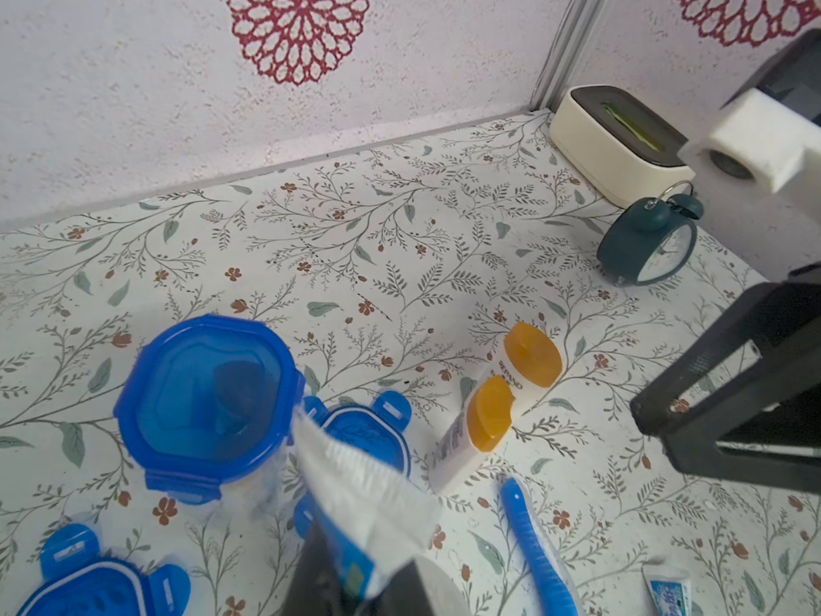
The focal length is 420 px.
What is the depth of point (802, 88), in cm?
14.0
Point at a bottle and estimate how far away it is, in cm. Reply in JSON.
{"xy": [528, 362], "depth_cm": 28.3}
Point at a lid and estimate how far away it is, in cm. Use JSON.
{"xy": [212, 389], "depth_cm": 21.5}
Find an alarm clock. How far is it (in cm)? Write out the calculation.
Location: (646, 246)
Opposite edges: (635, 201), (670, 276)
Apparent span = √((670 - 635)² + (276 - 201)²) = 83 px
Real span ≈ 9.6 cm
Distance = focal length × real span / apparent span = 420 × 9.6 / 83 = 48.6 cm
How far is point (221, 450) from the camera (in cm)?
19.9
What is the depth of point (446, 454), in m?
0.295
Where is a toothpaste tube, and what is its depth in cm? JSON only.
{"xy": [668, 581], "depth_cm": 30.2}
